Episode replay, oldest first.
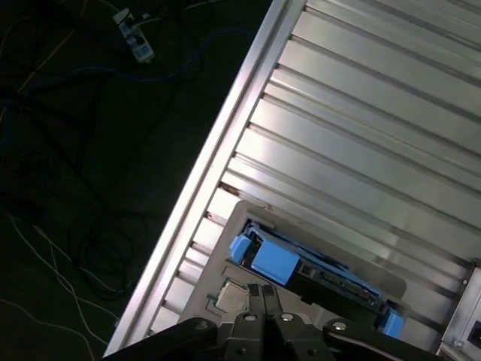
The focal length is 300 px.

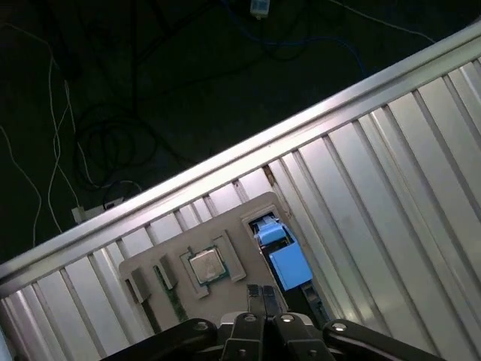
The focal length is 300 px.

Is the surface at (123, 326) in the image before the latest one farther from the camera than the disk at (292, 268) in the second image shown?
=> Yes
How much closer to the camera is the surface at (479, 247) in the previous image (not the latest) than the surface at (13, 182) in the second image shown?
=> 35.2 in
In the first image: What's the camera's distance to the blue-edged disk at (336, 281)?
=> Approx. 7.8 in
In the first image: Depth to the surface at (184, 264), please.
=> Approx. 14.1 in
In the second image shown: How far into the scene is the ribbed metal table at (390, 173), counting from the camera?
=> Approx. 13.8 in
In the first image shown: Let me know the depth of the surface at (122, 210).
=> Approx. 47.5 in
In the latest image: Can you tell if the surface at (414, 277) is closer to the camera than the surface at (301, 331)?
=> No
